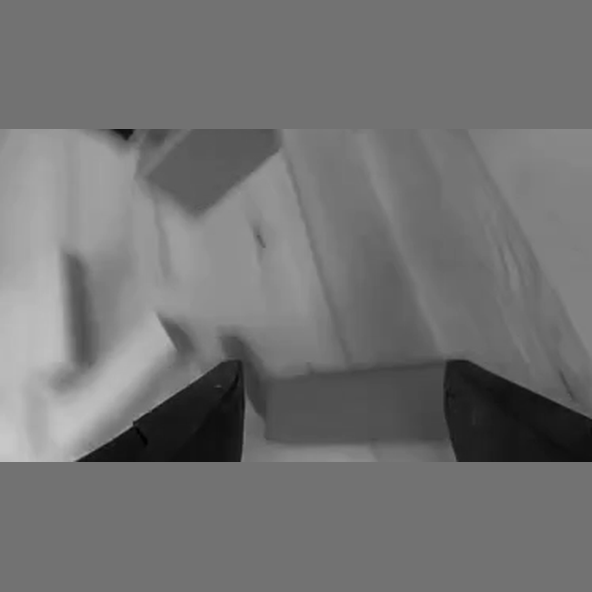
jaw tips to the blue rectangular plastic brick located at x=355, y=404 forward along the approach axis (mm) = 54
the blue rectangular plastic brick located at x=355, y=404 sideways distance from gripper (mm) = right by 10
